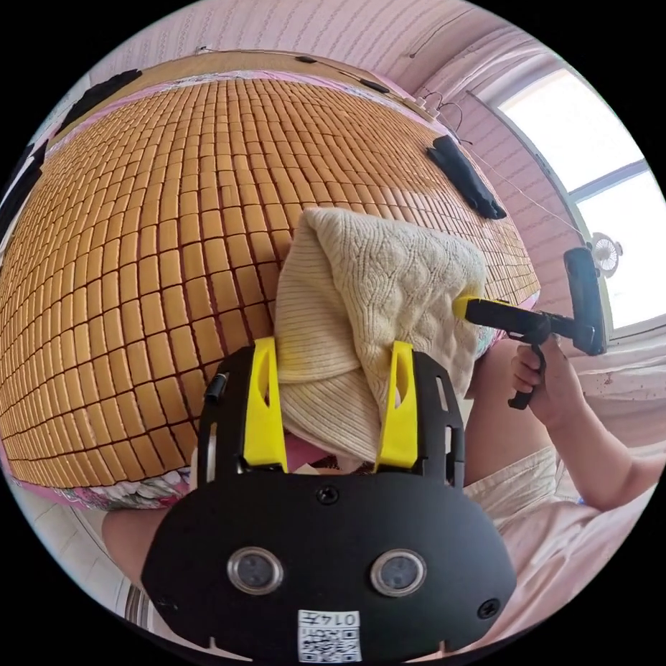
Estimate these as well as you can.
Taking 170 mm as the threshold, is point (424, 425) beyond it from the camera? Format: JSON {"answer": false}
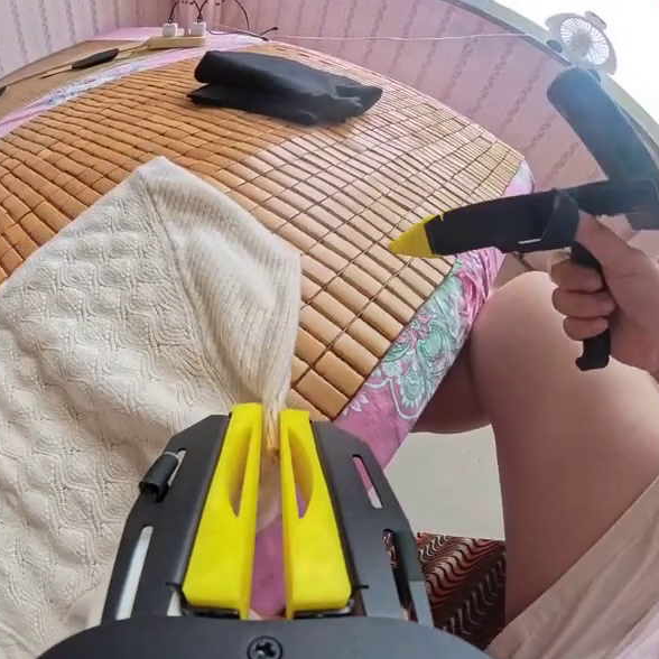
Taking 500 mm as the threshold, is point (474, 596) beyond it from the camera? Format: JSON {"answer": false}
